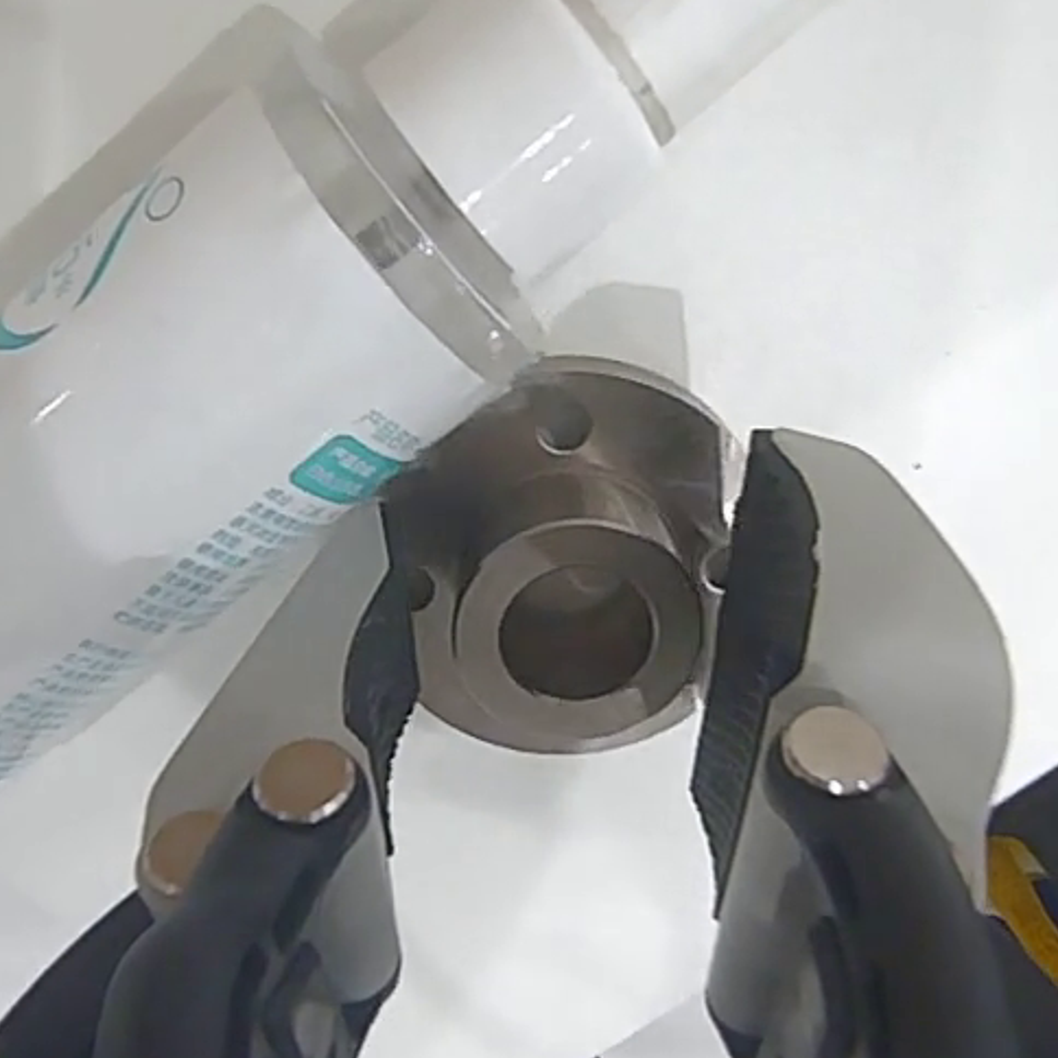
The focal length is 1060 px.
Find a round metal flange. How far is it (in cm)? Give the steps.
Pixel: (558, 530)
Edge pixels: (559, 359), (559, 753)
Size in the image = 753 - 359 = 394 px
Physical size ≈ 4.7 cm
Depth = focal length × physical size / size in the image = 1060 × 4.7 / 394 = 12.6 cm
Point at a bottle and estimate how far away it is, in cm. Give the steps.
Pixel: (304, 298)
Edge pixels: (139, 178), (414, 453)
Size in the image = √((414 - 139)² + (453 - 178)²) = 389 px
Physical size ≈ 3.6 cm
Depth = focal length × physical size / size in the image = 1060 × 3.6 / 389 = 9.8 cm
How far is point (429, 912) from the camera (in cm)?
17.1
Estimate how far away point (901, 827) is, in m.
0.079
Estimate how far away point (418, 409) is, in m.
0.102
